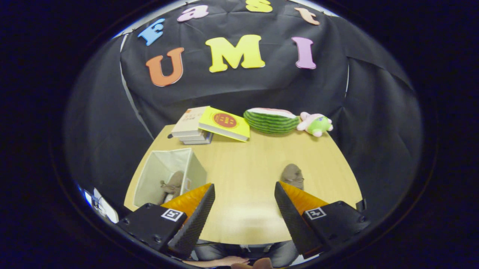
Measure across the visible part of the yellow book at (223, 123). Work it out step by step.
Physical size ~ 26.8 cm
Opposite edges: (201, 116), (249, 131)
Size in pixels = sqrt((249 - 201)**2 + (131 - 116)**2) = 50 px
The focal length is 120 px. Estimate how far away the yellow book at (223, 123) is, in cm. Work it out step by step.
Distance = focal length * physical size / size in pixels = 120 * 26.8 / 50 = 64.3 cm
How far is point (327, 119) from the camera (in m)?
0.525
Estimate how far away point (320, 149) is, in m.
0.530
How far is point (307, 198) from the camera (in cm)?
9.0
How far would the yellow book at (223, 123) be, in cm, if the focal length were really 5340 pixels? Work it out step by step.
Distance = focal length * physical size / size in pixels = 5340 * 26.8 / 50 = 2862.2 cm
